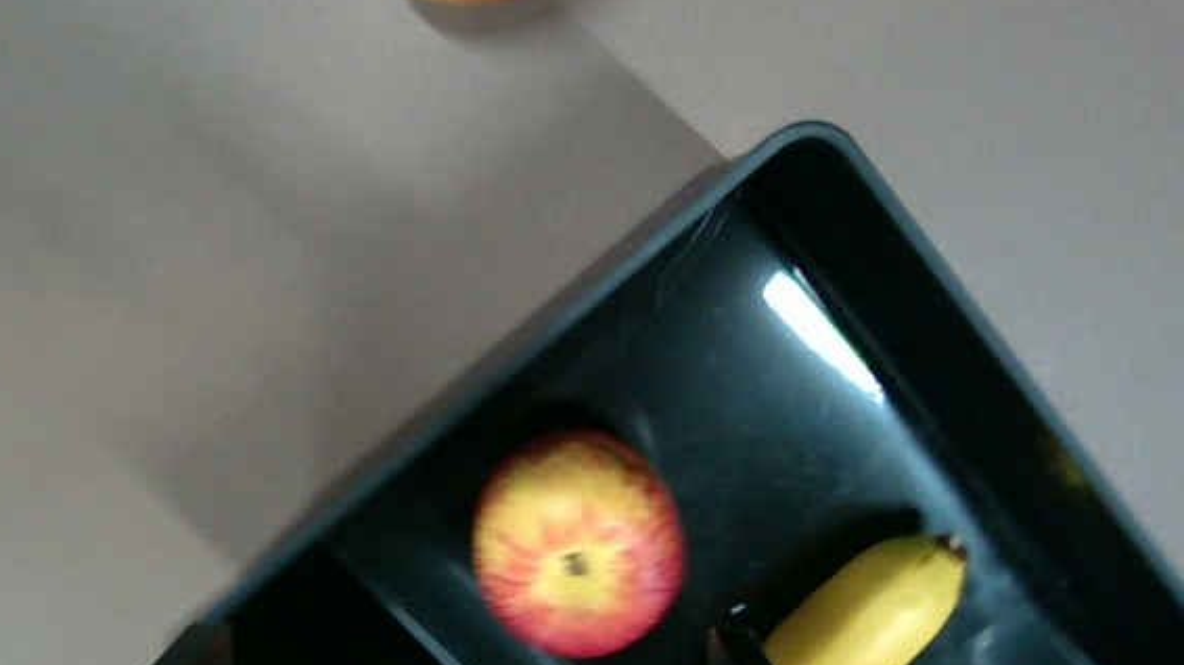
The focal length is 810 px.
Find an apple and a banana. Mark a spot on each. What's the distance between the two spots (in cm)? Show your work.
Apple: pixel (578, 525), depth ≈ 25.5 cm
Banana: pixel (864, 624), depth ≈ 29.7 cm
Offset across the image ≈ 11.7 cm
Depth offset = 29.7 - 25.5 = 4.2 cm
Distance = √(offset across the image² + depth offset²) = √(11.7² + 4.2²) = 12.4 cm
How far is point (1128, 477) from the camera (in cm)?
31.9
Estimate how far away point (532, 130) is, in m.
0.294
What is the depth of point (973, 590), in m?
0.333
